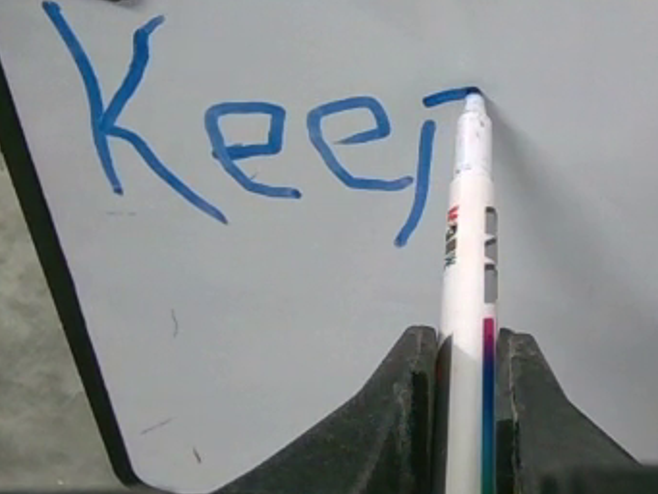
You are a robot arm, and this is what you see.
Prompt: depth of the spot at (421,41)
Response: about 186 millimetres

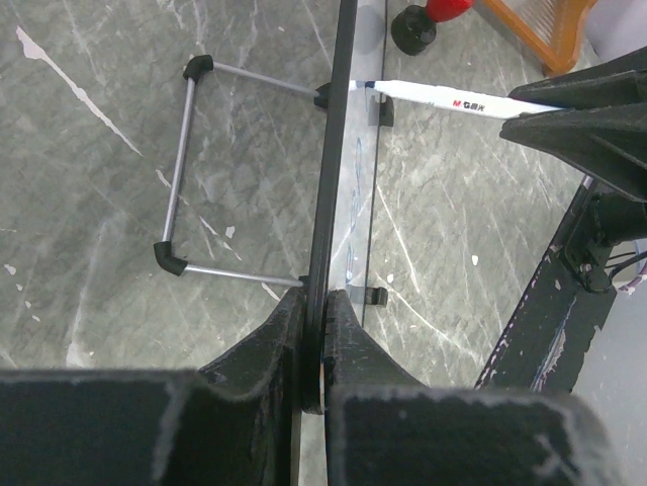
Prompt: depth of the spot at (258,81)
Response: about 335 millimetres

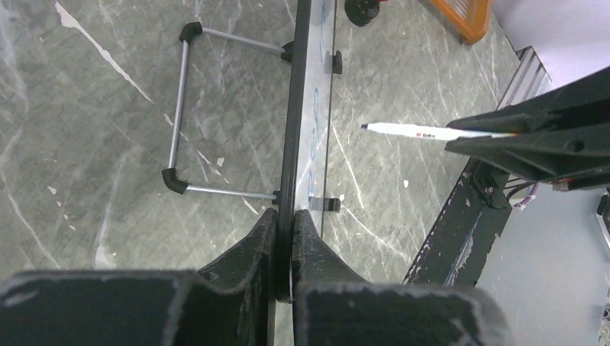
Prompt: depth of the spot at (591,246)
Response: about 685 millimetres

